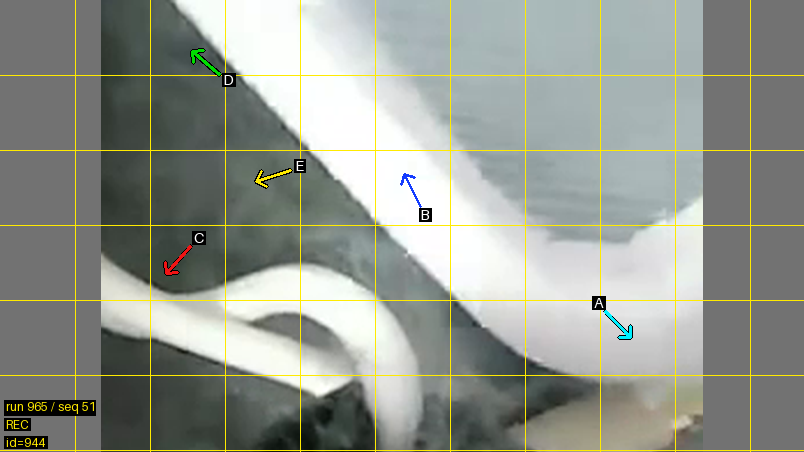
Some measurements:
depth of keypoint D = 13.7 centimeters
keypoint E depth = 14.0 centimeters
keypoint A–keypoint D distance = 6.8 centimeters
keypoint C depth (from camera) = 14.5 centimeters
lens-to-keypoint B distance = 13.6 centimeters
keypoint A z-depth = 13.5 centimeters
